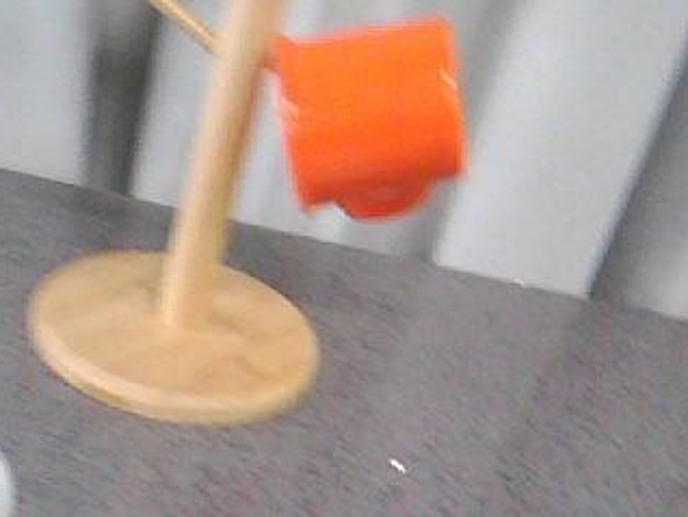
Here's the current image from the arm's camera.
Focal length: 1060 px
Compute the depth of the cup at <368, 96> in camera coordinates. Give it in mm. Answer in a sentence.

The cup at <368, 96> sits 407 mm from the camera.

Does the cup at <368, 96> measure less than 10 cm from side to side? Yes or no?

yes

